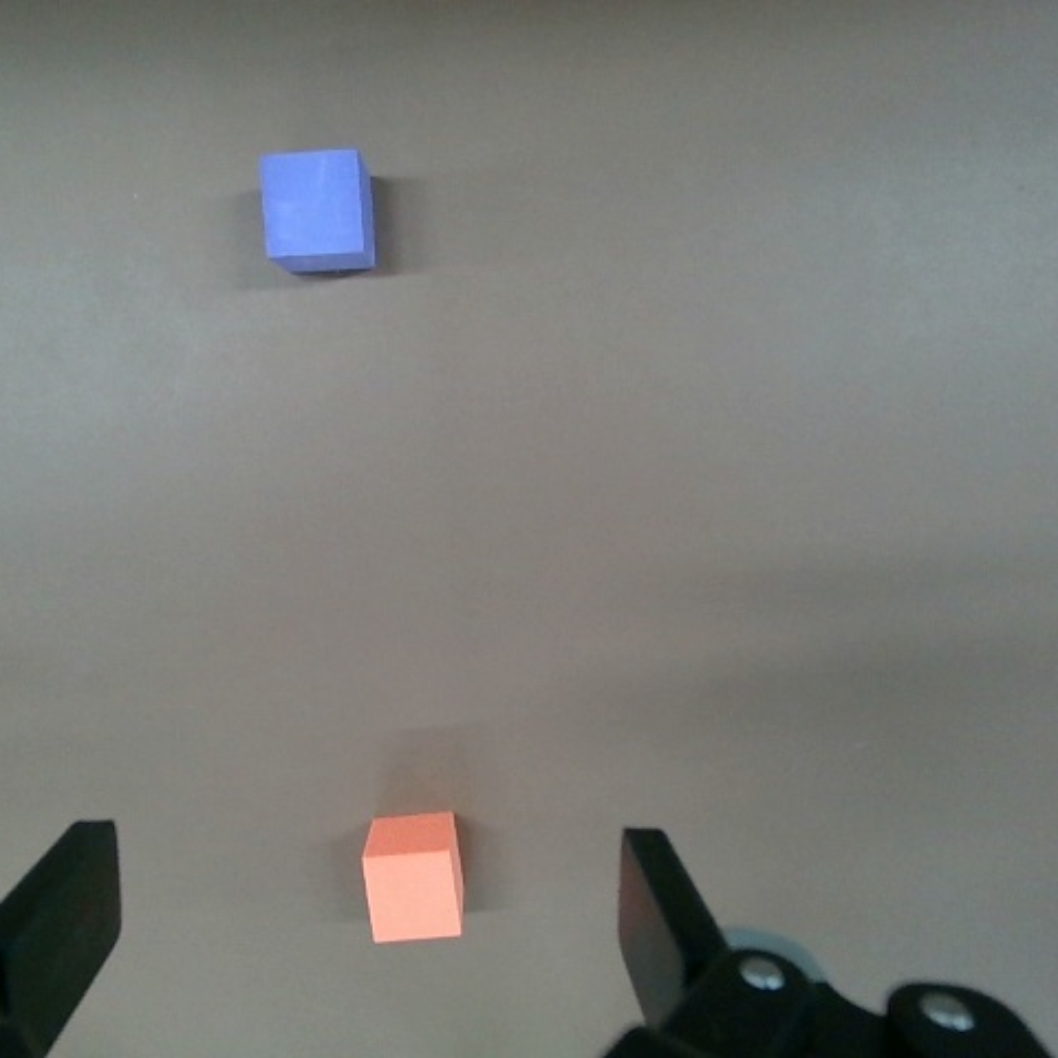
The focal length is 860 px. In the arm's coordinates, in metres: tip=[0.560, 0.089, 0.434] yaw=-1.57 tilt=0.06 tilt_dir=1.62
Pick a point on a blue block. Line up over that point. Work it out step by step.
Blue block: at (318, 199)
Going straight down, the gripper lands at: (451, 543)
Error right in the image ~ -0.075 m
Error up in the image ~ 0.217 m
Image right, in the arm's axes = (cos(yaw), sin(yaw)) = (cos(-1.57), sin(-1.57)) = (0.001, -1.000)
Image up, in the arm's axes = (-sin(yaw), cos(yaw)) = (1.000, 0.001)
Move = error right * image right + error up * image up = -0.075 * (0.001, -1.000) + 0.217 * (1.000, 0.001) = (0.217, 0.075) m
New position = tip + move = (0.560, 0.089) + (0.217, 0.075) = (0.777, 0.164) m
Distance to move = sqrt(0.217**2 + 0.075**2) = 0.230 m
Lined up already (within 0.02 m)? 0.230 >= 0.02, so no
